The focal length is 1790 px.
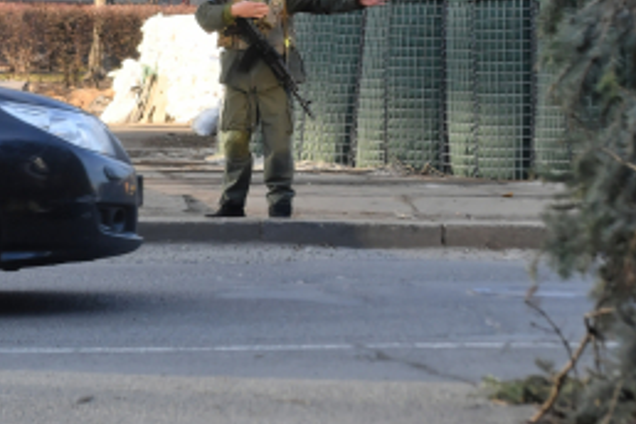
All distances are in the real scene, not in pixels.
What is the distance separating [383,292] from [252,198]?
4.46 m

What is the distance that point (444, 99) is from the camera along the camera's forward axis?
15.7m

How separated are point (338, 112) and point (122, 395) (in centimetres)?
1049

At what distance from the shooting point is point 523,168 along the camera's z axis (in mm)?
15286

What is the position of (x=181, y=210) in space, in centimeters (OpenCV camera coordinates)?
(-94, -1, 1241)

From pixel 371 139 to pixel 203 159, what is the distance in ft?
5.93

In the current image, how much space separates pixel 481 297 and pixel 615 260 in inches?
169

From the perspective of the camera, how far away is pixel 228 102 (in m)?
11.4

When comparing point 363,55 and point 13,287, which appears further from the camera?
point 363,55

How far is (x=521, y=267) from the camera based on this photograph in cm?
1054

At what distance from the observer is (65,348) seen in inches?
286

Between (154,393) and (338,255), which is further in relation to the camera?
(338,255)

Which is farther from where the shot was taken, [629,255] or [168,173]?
[168,173]

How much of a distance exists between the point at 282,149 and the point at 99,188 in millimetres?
3379

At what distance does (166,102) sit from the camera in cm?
2232

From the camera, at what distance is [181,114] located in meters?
22.1

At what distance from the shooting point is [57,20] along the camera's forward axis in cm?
3201

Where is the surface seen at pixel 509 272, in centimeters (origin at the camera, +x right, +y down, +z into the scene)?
(110, 35, 1029)

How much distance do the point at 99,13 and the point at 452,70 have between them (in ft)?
55.9

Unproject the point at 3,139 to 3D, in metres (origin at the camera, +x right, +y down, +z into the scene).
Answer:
(-1.39, -0.32, 8.01)

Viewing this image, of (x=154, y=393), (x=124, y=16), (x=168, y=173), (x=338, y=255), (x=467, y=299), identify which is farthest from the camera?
(x=124, y=16)

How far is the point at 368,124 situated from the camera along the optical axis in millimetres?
16246

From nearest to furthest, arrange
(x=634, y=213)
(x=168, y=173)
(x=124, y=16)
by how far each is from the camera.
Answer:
(x=634, y=213)
(x=168, y=173)
(x=124, y=16)
